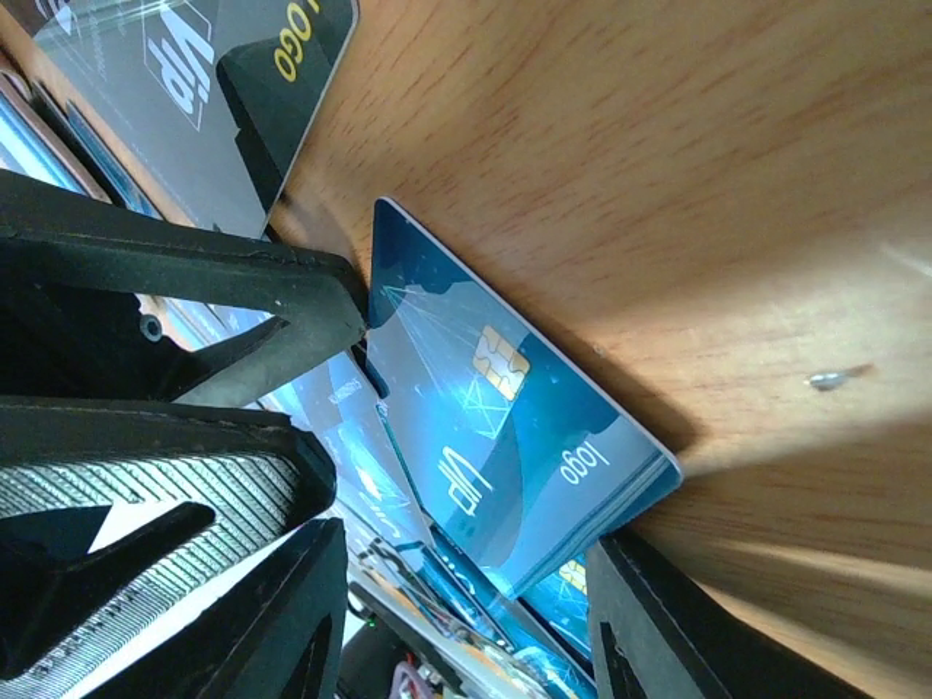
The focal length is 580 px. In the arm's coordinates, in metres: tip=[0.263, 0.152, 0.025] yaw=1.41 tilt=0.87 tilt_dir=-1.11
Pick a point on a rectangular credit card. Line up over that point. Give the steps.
Rectangular credit card: at (526, 462)
Where the gripper would land: (516, 495)
Offset right in the picture ~ 0.000 m
Offset up in the picture ~ 0.011 m
Picture right, in the arm's axes = (cos(yaw), sin(yaw)) = (cos(1.41), sin(1.41)) = (0.160, 0.987)
Picture up, in the arm's axes = (-sin(yaw), cos(yaw)) = (-0.987, 0.160)
Move = offset right * picture right + offset up * picture up = 0.000 * (0.160, 0.987) + 0.011 * (-0.987, 0.160) = (-0.011, 0.002) m
New position = tip + move = (0.263, 0.152) + (-0.011, 0.002) = (0.252, 0.154) m
Distance to move = sqrt((-0.011)**2 + 0.002**2) = 0.011 m
Lined up to begin with (within 0.02 m)? 0.011 < 0.02, so yes
